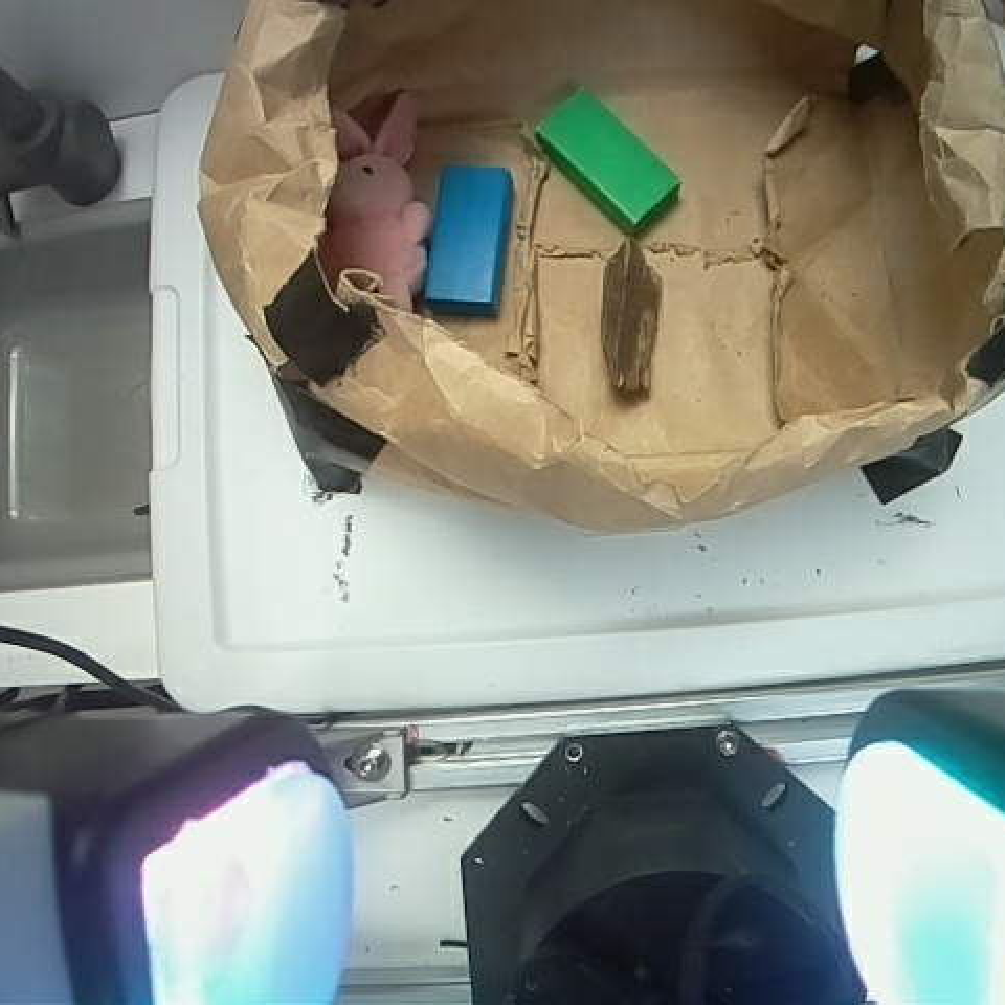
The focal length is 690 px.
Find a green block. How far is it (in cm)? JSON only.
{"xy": [606, 158], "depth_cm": 29.2}
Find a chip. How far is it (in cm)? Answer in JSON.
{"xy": [627, 319], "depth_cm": 28.7}
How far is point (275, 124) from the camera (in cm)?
20.3
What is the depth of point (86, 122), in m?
0.309
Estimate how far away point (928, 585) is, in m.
0.286
